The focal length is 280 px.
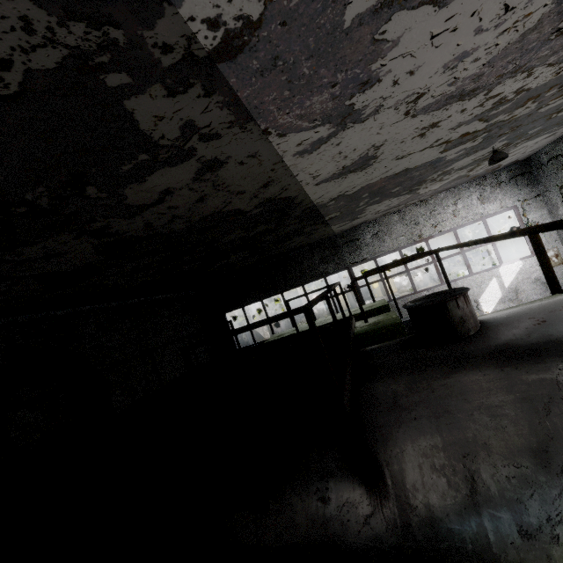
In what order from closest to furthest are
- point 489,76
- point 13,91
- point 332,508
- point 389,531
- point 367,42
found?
point 13,91, point 389,531, point 332,508, point 367,42, point 489,76

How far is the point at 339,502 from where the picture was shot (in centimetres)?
248

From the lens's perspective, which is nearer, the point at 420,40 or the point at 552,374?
the point at 552,374

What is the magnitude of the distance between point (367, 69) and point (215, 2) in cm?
191

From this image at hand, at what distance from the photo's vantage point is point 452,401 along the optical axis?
8.52 ft

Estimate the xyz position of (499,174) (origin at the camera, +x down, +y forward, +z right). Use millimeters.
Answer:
(-4963, 13070, 10109)

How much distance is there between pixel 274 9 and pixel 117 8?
1094mm

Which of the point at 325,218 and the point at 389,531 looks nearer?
the point at 389,531

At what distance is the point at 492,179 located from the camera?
13148 millimetres

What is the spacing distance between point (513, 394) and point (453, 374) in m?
0.47

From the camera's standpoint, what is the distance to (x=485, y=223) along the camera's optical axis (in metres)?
13.4

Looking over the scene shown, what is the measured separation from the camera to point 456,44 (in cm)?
326

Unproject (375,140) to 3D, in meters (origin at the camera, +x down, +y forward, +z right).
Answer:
(-2.54, 5.05, 1.68)

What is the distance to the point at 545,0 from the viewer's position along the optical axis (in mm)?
3072

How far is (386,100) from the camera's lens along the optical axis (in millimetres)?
3910

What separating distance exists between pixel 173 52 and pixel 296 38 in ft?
3.43

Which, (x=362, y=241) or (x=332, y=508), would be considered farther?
(x=362, y=241)

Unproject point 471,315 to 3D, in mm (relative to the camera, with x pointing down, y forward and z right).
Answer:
(389, 3232, 2177)

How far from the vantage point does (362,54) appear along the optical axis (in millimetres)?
2889

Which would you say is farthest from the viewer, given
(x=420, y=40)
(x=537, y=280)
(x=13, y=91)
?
(x=537, y=280)

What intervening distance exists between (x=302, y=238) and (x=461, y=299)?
9.62 m

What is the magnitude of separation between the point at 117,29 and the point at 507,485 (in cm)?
426

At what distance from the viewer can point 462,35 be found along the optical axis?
10.3ft
